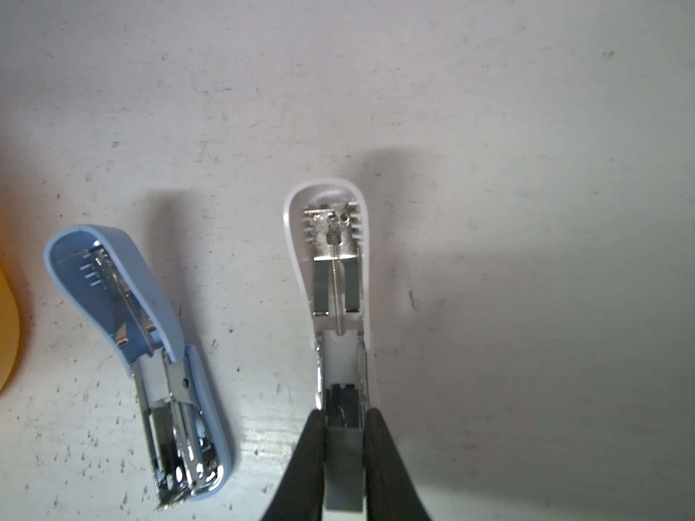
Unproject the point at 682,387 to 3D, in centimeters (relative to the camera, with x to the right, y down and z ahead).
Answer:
(11.9, 4.2, 10.6)

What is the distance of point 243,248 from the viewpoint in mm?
135

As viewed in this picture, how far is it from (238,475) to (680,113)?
225 mm

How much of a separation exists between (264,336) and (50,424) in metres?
0.12

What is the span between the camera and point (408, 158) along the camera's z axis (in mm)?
127

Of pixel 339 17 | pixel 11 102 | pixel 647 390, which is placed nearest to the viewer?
pixel 647 390

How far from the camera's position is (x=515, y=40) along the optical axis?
4.93 inches

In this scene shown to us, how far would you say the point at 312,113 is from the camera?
0.446ft

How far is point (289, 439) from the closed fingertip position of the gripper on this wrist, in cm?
4.3

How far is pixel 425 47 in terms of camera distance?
131 millimetres

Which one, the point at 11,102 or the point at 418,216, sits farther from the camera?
the point at 11,102

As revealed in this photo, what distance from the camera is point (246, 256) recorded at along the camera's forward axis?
134 mm

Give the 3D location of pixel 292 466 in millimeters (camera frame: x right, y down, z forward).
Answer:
(-13, 46, 70)

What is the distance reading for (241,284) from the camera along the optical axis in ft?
0.44

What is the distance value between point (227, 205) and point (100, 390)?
103mm

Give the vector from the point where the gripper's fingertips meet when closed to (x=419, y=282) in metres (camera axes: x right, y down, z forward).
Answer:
(0.032, -0.041, 0.027)

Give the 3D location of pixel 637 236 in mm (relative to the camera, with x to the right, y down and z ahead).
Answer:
(110, -9, 112)

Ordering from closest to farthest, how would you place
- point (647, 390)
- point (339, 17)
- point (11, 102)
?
point (647, 390)
point (339, 17)
point (11, 102)

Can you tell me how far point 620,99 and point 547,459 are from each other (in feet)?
0.44

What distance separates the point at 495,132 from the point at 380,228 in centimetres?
6.1

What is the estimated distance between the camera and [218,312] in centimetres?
13.4

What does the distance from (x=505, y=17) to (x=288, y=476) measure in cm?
17.8

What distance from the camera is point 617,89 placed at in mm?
118

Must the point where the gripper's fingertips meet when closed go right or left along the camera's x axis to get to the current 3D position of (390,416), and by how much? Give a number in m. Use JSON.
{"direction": "right", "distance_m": 0.019}

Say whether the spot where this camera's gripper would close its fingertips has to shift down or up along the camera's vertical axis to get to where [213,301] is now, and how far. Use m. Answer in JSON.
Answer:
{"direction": "up", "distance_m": 0.031}

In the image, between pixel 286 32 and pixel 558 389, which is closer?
pixel 558 389
